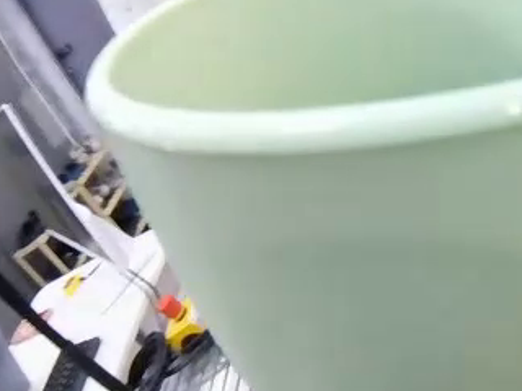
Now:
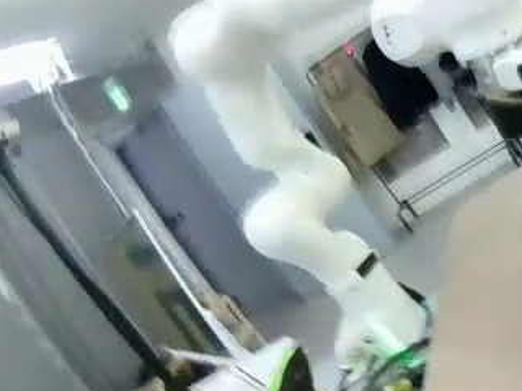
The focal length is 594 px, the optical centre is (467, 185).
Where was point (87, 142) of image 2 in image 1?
out of view
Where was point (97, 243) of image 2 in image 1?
out of view
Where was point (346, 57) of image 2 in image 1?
out of view
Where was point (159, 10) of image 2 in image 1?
out of view
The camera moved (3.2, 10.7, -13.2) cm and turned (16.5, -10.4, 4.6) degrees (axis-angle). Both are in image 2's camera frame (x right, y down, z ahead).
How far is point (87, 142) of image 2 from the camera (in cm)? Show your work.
Match in image 1: out of view, so can't triangulate
Estimated depth ≈ 341.3 cm
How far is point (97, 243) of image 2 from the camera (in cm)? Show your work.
Match in image 1: out of view, so can't triangulate
Estimated depth ≈ 304.1 cm
